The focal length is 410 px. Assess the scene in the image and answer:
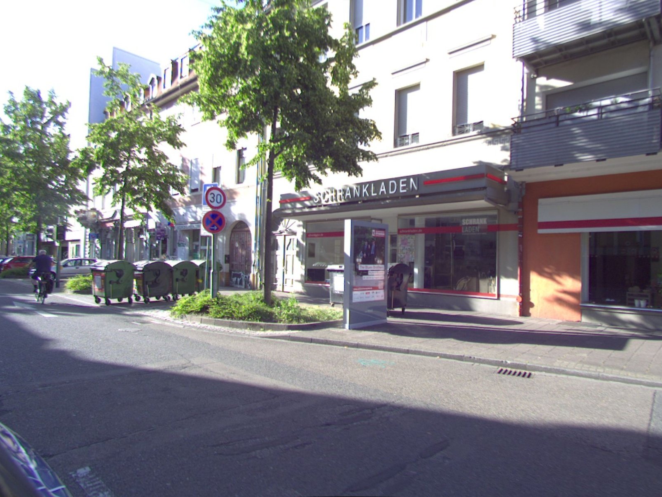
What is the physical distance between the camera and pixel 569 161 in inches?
368

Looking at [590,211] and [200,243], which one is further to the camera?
[200,243]

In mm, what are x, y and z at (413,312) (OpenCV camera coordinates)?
(2470, 1861, 12167)

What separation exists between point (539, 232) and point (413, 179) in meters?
3.85

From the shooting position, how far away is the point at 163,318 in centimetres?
1124

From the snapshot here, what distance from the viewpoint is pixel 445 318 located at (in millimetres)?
11072

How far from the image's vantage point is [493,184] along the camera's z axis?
11094 millimetres

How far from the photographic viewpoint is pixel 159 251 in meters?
29.8

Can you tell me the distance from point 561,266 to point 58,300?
1656 centimetres

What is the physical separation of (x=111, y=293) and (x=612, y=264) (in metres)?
17.8

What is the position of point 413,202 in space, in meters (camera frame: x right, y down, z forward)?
(2.49, -1.33, 12.24)

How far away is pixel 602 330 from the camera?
9.16 metres

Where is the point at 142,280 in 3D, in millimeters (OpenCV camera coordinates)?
(-6431, 1061, 14505)

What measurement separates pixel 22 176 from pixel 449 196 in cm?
2991

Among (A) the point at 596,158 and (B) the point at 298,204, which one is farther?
(B) the point at 298,204

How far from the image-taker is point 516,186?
1133 cm

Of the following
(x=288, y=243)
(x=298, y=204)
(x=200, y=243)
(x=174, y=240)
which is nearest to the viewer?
(x=298, y=204)

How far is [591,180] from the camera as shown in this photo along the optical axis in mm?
10264

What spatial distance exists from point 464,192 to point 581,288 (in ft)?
12.4

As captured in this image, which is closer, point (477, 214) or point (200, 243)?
point (477, 214)

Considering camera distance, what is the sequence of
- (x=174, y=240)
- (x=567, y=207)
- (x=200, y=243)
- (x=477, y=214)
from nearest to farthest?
(x=567, y=207), (x=477, y=214), (x=200, y=243), (x=174, y=240)

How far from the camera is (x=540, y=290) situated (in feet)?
36.1

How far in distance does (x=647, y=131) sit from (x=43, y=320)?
14065 millimetres
